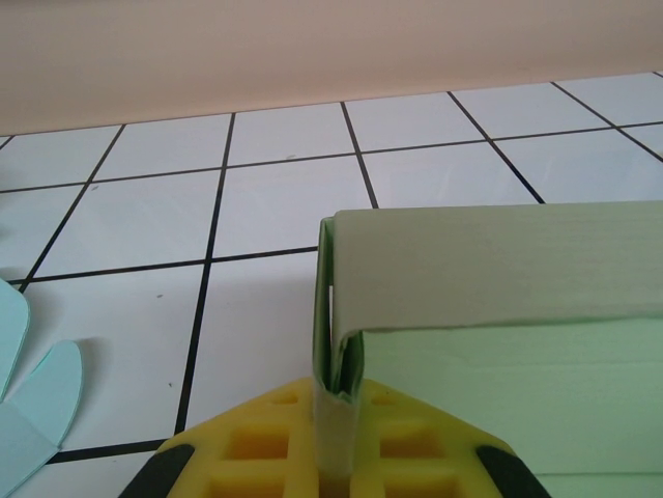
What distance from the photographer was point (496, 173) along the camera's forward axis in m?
0.273

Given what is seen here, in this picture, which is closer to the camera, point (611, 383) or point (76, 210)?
point (611, 383)

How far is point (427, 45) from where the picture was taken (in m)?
0.387

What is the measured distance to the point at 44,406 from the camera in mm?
164

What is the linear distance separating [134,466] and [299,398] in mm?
103

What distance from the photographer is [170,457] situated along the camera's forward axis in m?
0.061

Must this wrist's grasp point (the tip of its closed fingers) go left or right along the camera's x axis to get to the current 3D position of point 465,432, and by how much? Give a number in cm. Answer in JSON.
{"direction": "right", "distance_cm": 2.1}

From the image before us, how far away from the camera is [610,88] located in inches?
14.32

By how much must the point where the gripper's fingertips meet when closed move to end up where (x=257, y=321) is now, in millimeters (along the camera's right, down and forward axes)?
(-35, -1, 99)

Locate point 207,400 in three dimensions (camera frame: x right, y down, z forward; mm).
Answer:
(-49, 60, 164)

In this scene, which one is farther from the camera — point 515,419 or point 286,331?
point 286,331

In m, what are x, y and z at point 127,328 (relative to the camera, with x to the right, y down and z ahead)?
(-0.096, 0.037, 0.194)

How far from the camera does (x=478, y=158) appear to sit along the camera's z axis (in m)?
0.289

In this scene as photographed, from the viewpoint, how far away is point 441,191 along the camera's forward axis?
0.858ft

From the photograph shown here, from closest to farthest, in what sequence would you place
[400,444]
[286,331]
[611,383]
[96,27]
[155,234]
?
[400,444] < [611,383] < [286,331] < [155,234] < [96,27]

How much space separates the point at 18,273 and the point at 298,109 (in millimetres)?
249

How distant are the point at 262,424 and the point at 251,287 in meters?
0.141

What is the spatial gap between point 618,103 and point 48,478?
0.447 meters

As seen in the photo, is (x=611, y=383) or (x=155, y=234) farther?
(x=155, y=234)

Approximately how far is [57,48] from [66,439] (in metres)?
0.354

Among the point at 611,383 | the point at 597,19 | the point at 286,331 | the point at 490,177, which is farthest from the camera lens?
the point at 597,19

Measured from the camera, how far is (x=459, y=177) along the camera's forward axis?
27.2 centimetres

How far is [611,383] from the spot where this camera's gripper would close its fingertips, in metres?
0.065

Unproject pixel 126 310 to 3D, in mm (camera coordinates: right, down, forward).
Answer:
(-101, 29, 203)

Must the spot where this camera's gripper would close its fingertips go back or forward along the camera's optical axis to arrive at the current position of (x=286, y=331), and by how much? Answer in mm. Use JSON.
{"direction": "forward", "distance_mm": 94}

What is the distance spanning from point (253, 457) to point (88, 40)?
414 millimetres

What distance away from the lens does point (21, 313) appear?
185mm
